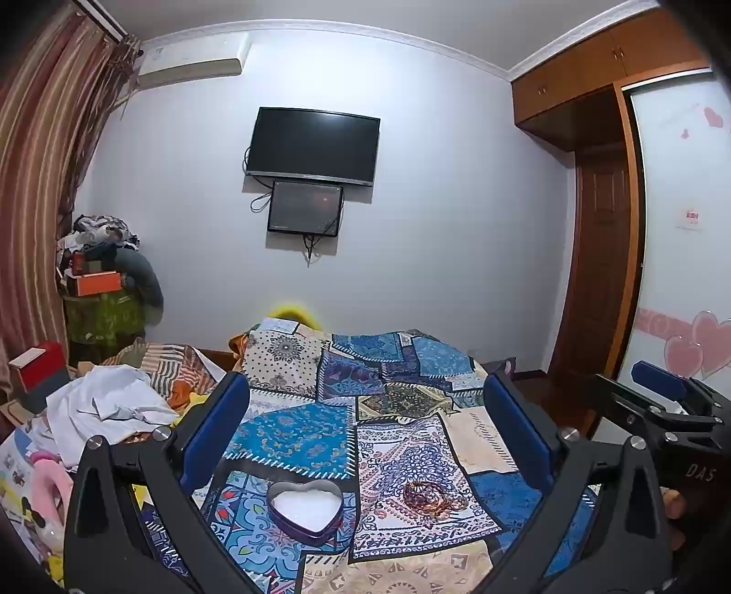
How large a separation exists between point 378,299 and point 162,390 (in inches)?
50.37

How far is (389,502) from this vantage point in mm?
282

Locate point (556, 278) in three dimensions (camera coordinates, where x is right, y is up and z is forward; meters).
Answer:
(1.570, 0.137, 1.945)

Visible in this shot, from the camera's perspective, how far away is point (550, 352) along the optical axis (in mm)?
2023

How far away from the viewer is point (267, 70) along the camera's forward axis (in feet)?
4.269

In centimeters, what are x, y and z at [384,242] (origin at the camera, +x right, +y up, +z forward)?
(10.3, 30.7, 164.7)

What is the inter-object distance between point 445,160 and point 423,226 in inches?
18.76

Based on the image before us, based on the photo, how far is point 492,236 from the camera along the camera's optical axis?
1.768 meters

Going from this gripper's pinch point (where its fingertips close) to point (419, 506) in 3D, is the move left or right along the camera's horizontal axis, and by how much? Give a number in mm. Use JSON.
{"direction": "right", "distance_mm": 67}

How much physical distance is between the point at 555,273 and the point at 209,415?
2469 mm

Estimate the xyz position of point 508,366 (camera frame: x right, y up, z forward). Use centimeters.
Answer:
(94.4, -47.5, 165.7)

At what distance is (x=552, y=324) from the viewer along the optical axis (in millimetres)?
2018

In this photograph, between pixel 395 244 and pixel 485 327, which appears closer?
pixel 395 244

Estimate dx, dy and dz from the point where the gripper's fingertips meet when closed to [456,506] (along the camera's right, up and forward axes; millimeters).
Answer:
(116, -237, 140)

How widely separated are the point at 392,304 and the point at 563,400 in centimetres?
156.8

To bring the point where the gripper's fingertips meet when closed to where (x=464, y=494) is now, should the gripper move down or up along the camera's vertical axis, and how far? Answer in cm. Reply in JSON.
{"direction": "down", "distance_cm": 23.5}

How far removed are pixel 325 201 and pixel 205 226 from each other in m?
0.735

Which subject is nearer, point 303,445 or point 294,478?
point 294,478

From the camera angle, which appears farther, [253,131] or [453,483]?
[253,131]

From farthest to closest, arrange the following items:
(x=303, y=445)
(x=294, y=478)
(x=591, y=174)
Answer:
(x=591, y=174) → (x=303, y=445) → (x=294, y=478)

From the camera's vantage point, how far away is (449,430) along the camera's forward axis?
45.4cm

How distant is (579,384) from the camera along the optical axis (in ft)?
5.157

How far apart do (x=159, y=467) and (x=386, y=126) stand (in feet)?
6.009

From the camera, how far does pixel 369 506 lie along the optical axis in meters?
0.295

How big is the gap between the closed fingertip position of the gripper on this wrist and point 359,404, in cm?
53.8

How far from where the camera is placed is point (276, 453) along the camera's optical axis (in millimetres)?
378

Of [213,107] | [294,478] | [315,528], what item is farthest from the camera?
[213,107]
